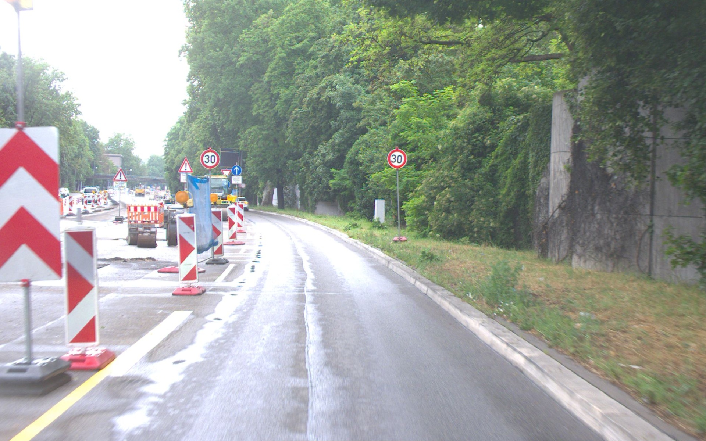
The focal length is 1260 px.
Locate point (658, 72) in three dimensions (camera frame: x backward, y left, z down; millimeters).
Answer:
(-19253, -4710, -2186)

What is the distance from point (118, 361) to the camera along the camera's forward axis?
1143 cm

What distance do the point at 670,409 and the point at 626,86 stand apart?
12846 millimetres

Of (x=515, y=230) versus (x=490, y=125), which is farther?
(x=490, y=125)

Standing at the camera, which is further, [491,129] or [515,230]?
[491,129]

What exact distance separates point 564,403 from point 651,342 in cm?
254

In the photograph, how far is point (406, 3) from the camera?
28308 mm

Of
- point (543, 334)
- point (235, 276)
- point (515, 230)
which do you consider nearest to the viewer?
point (543, 334)

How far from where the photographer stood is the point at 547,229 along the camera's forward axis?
3640 cm

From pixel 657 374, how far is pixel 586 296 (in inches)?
273

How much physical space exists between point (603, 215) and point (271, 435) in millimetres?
18634

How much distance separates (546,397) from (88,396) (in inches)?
141

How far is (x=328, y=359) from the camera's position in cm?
1207

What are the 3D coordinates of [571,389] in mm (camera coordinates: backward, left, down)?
(-9488, -1664, 1300)

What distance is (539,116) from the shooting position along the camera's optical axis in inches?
1571

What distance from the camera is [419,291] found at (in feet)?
68.0

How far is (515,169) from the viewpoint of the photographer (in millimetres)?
40797

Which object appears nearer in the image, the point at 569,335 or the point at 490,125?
the point at 569,335

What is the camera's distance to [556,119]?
116 feet

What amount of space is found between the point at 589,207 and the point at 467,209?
50.1ft

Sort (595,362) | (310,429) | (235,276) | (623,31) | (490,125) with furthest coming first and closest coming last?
(490,125) > (235,276) > (623,31) > (595,362) > (310,429)

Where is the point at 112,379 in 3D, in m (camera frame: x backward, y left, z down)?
(-10.68, 2.02, 1.38)

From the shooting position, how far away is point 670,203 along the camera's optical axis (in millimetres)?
24544
